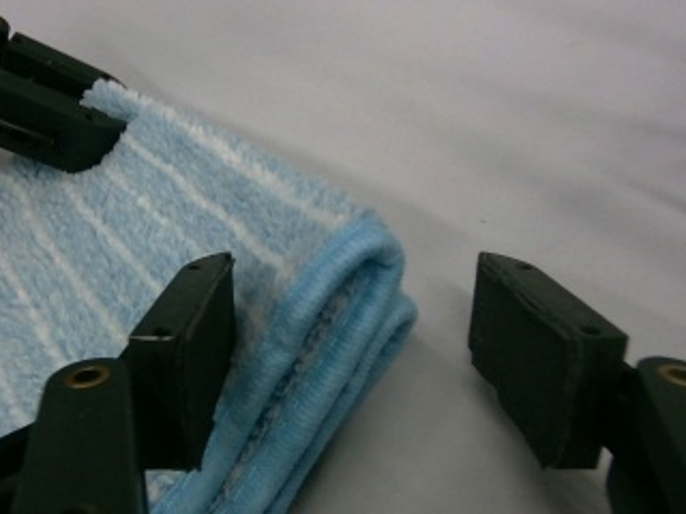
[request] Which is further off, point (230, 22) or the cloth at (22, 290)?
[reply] point (230, 22)
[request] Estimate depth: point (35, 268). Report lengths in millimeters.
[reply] 112
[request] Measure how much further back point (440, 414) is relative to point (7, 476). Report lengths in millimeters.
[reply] 53
